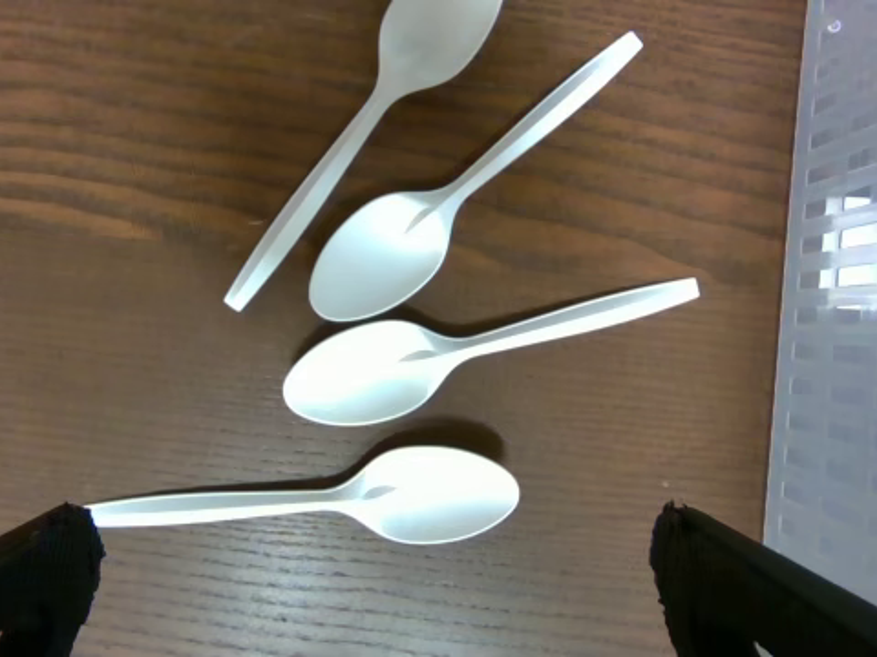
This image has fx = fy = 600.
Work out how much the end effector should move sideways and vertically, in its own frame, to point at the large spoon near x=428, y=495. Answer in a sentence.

Go 22 mm to the right and 82 mm down.

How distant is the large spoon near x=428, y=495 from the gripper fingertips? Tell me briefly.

133 mm from the fingertips.

